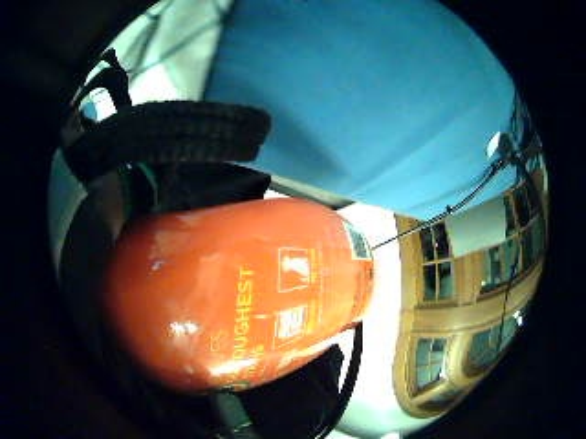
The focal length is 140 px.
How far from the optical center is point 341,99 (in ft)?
0.284

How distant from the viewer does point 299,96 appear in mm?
89

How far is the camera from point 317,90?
8.4cm
